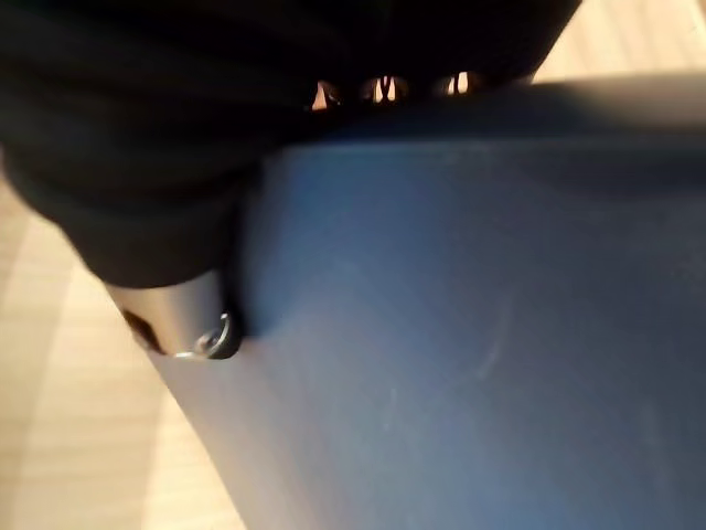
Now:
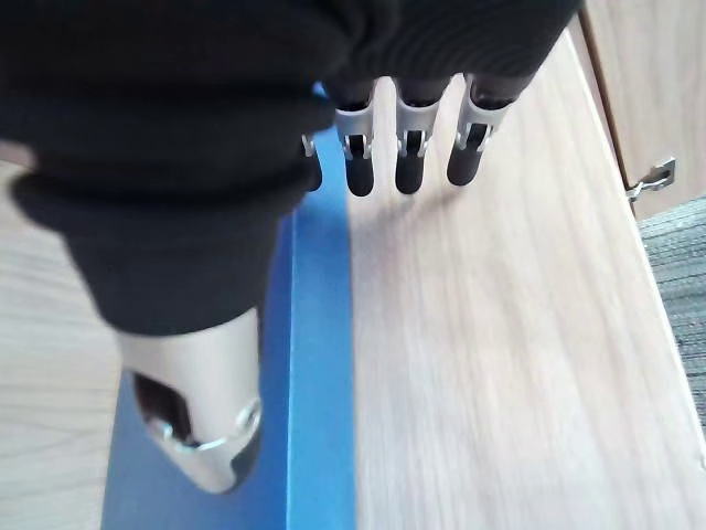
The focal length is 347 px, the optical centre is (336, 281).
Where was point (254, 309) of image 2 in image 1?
on the gripper
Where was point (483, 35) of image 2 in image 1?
on the gripper
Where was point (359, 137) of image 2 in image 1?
moved
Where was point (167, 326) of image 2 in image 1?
on the gripper
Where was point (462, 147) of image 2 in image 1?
moved
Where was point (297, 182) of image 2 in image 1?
on the gripper
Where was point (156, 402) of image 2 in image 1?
on the gripper
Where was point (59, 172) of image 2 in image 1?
on the gripper
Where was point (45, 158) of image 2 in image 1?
on the gripper
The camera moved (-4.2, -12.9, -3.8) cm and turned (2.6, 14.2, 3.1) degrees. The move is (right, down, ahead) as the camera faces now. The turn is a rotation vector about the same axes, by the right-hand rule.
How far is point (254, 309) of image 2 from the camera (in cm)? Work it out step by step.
Match in image 1: it moves with the camera, so can't triangulate
Estimated depth ~ 7.0 cm
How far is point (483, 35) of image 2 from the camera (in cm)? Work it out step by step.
Match in image 1: it moves with the camera, so can't triangulate
Estimated depth ~ 6.3 cm
